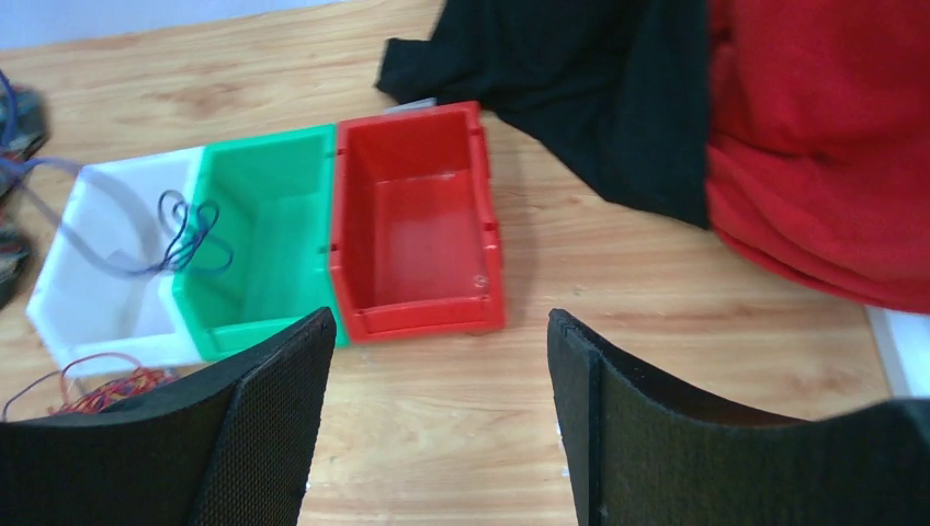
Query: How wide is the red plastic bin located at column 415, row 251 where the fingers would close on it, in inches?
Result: Somewhere near 4.7 inches.
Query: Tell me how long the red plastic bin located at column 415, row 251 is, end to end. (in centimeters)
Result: It's about 18.2 centimeters long.
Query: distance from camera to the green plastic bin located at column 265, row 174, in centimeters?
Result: 43.5 centimeters from the camera.
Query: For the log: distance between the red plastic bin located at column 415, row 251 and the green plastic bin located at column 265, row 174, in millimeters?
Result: Roughly 158 millimeters in a straight line.
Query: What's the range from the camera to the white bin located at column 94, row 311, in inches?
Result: Its depth is about 15.9 inches.
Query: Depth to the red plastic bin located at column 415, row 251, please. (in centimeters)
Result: Roughly 41.9 centimeters from the viewpoint.
